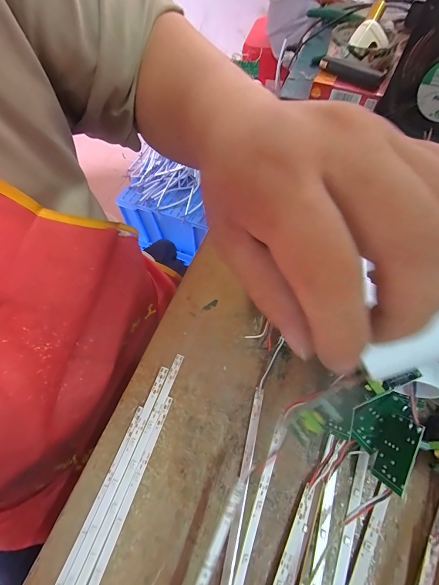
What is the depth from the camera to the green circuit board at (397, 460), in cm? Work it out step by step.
Opposite edges: (406, 418), (384, 484)
Actual size across the view: about 4.0 cm
Apparent size = sqrt((406 - 384)^2 + (484 - 418)^2) = 70 px
Focal length: about 280 px
Depth = focal length * actual size / apparent size = 280 * 4.0 / 70 = 16.0 cm
